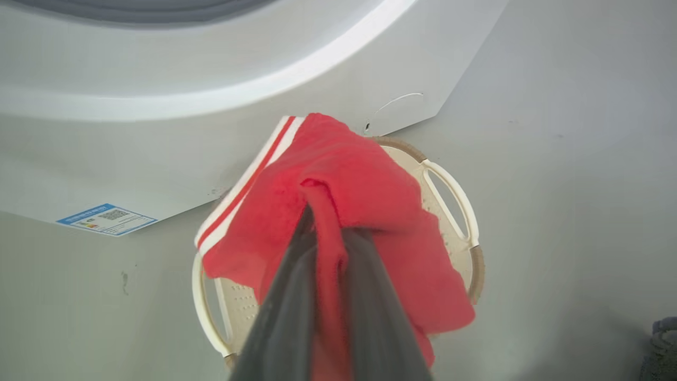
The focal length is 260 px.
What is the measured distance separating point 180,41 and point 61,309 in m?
0.515

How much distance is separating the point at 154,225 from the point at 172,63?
13.74 inches

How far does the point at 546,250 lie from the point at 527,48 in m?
0.492

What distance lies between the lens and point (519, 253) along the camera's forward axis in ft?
1.454

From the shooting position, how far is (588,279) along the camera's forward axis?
16.77 inches

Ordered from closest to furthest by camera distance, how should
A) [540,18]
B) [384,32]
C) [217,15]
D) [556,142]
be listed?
[217,15]
[384,32]
[556,142]
[540,18]

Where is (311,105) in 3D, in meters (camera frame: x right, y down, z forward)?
(-0.029, -0.091, 0.301)

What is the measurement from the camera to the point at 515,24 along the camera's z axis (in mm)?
648

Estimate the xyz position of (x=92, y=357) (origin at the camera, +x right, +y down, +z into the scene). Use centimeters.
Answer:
(-38.8, 27.8, 39.0)

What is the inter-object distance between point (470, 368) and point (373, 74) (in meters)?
0.448

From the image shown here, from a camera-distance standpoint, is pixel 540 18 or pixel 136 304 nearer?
pixel 136 304

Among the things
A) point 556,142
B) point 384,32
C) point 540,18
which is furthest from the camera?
point 540,18

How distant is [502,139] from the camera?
1.714 feet

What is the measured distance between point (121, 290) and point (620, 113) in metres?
1.058

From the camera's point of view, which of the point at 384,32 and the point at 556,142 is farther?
the point at 556,142

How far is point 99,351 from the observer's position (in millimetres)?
394

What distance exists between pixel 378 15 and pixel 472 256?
27.8 cm

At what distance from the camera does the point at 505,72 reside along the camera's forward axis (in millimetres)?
589

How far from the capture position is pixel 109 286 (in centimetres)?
42.4

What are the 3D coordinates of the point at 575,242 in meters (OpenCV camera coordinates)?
(0.429, 0.105, 0.448)

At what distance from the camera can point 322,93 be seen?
29.5 cm

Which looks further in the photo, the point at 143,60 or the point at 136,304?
the point at 136,304

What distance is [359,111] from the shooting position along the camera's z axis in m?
0.353
